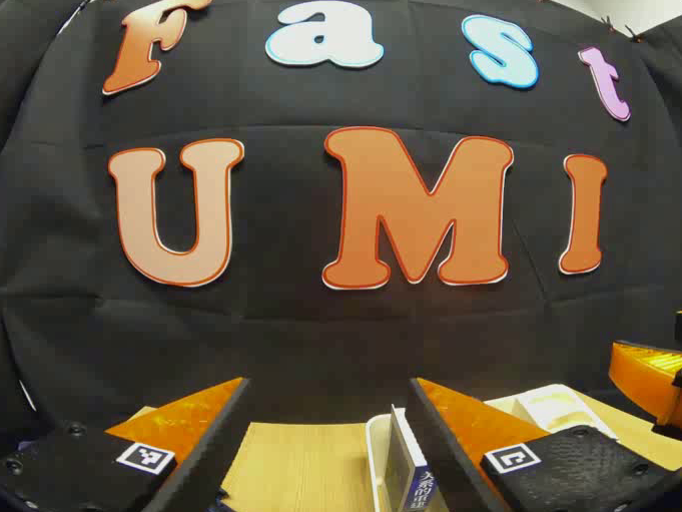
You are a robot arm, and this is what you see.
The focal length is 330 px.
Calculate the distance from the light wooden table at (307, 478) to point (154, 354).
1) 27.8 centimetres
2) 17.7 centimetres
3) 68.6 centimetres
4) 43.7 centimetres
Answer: 4
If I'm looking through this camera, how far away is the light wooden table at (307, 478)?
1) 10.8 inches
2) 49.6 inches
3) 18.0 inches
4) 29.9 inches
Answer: 3
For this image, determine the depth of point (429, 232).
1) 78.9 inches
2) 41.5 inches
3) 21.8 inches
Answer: 3
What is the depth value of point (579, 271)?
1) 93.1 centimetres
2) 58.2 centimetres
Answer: 2
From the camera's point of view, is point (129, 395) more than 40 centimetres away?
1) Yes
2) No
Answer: 1
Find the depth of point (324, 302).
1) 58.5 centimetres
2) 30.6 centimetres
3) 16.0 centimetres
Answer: 1
